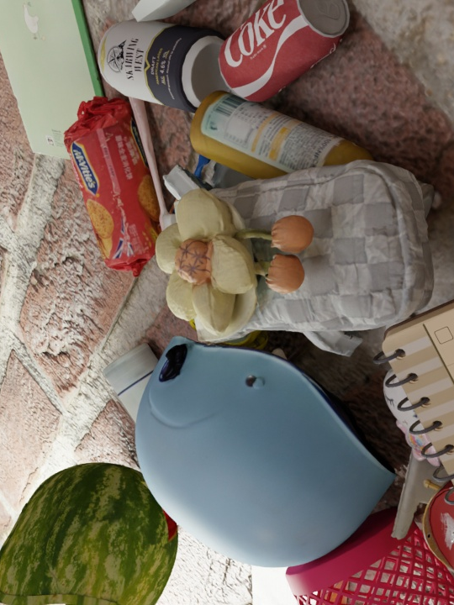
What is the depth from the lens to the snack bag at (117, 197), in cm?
76.9
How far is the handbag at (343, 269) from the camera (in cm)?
50.0
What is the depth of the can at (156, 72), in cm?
63.7
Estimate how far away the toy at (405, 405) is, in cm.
60.3
